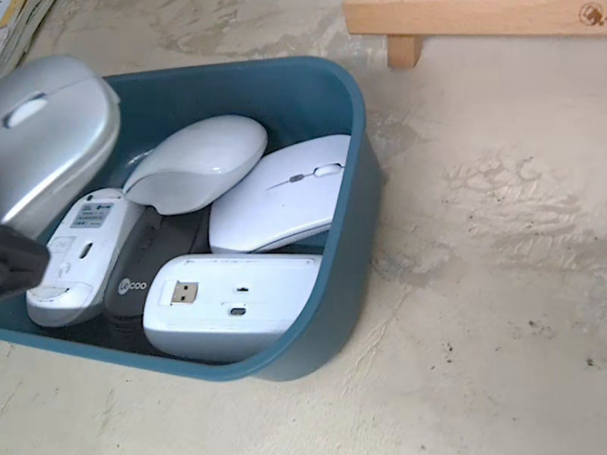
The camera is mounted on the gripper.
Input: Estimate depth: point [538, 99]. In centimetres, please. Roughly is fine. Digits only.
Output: 28
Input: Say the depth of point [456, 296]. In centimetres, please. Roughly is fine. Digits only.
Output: 26
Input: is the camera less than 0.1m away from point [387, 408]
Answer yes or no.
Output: no
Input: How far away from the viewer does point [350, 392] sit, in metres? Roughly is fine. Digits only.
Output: 0.26
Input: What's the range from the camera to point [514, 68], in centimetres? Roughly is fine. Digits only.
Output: 30
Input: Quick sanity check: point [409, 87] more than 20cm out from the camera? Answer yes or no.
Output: yes
